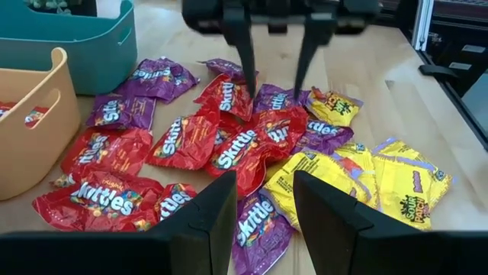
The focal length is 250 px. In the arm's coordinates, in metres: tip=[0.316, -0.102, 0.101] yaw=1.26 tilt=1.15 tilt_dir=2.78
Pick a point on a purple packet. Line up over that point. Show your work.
Purple packet: pixel (263, 233)
Spot straight below the gripper: (247, 263)
Offset right in the picture ≈ 0.012 m
Offset up in the picture ≈ 0.021 m
Picture right, in the arm's axes = (cos(yaw), sin(yaw)) = (cos(1.26), sin(1.26)) = (0.306, 0.952)
Picture up, in the arm's axes = (-sin(yaw), cos(yaw)) = (-0.952, 0.306)
Move = offset right * picture right + offset up * picture up = 0.012 * (0.306, 0.952) + 0.021 * (-0.952, 0.306) = (-0.016, 0.018) m
New position = tip + move = (0.316, -0.102) + (-0.016, 0.018) = (0.300, -0.084) m
Distance to move = sqrt((-0.016)^2 + 0.018^2) = 0.024 m
Lined up to begin with (within 0.02 m)? 0.024 >= 0.02, so no
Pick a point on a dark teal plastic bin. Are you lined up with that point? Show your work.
Dark teal plastic bin: pixel (95, 39)
Spot straight below the gripper: (247, 263)
Offset right in the picture ≈ -0.168 m
Offset up in the picture ≈ 0.196 m
Picture right, in the arm's axes = (cos(yaw), sin(yaw)) = (cos(1.26), sin(1.26)) = (0.306, 0.952)
Picture up, in the arm's axes = (-sin(yaw), cos(yaw)) = (-0.952, 0.306)
Move = offset right * picture right + offset up * picture up = -0.168 * (0.306, 0.952) + 0.196 * (-0.952, 0.306) = (-0.238, -0.100) m
New position = tip + move = (0.316, -0.102) + (-0.238, -0.100) = (0.078, -0.202) m
Distance to move = sqrt((-0.238)^2 + (-0.100)^2) = 0.258 m
Lined up (within 0.02 m)? 0.258 >= 0.02, so no
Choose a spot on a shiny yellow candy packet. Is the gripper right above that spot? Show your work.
Shiny yellow candy packet: pixel (393, 148)
Spot straight below the gripper: (247, 263)
Offset right in the picture ≈ 0.160 m
Offset up in the picture ≈ 0.120 m
Picture right, in the arm's axes = (cos(yaw), sin(yaw)) = (cos(1.26), sin(1.26)) = (0.306, 0.952)
Picture up, in the arm's axes = (-sin(yaw), cos(yaw)) = (-0.952, 0.306)
Move = offset right * picture right + offset up * picture up = 0.160 * (0.306, 0.952) + 0.120 * (-0.952, 0.306) = (-0.065, 0.189) m
New position = tip + move = (0.316, -0.102) + (-0.065, 0.189) = (0.251, 0.087) m
Distance to move = sqrt((-0.065)^2 + 0.189^2) = 0.200 m
Lined up (within 0.02 m)? 0.200 >= 0.02, so no
